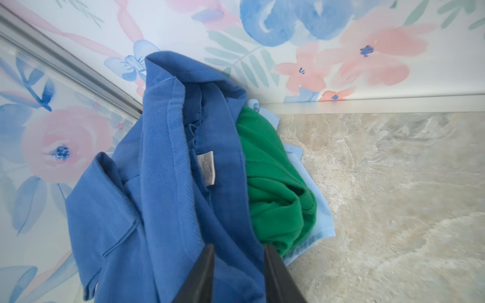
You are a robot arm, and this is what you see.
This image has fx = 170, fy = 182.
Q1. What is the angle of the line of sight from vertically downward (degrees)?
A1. about 30°

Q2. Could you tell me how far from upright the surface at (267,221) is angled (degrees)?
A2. about 78°

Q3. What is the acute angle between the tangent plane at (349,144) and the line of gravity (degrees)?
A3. about 90°

